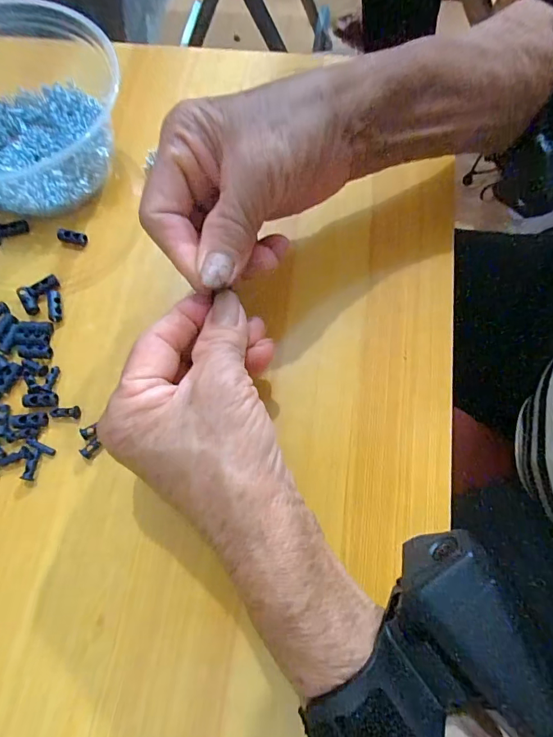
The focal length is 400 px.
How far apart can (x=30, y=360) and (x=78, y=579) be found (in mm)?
128

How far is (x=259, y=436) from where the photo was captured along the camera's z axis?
0.15 metres

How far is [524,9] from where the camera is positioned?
0.710ft

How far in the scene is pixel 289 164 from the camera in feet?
0.58

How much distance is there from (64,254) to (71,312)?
0.05m

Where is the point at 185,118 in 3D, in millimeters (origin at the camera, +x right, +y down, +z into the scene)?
(-40, -110, 181)

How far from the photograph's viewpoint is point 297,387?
0.765 feet

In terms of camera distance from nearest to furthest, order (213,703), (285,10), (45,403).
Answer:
(213,703) → (45,403) → (285,10)

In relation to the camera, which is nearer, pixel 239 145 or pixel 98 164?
pixel 239 145

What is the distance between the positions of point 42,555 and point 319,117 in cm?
25.1

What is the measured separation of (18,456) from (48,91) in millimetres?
250

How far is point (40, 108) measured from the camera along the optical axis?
11.07 inches

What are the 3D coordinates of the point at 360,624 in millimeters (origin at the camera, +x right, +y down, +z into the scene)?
(32, 98, 148)

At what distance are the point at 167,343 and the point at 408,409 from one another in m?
0.14

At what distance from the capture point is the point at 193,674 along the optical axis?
0.18 meters

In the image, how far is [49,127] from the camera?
279 millimetres

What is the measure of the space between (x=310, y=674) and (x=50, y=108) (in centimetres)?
36.4

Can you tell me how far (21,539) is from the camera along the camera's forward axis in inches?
7.88

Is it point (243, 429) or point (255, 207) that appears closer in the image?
point (243, 429)

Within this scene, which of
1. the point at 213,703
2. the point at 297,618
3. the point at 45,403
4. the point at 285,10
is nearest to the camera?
the point at 297,618

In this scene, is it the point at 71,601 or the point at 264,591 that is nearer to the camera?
the point at 264,591

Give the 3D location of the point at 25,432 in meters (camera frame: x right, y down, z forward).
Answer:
(-0.142, 0.037, 0.216)

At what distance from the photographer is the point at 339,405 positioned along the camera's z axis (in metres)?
0.23
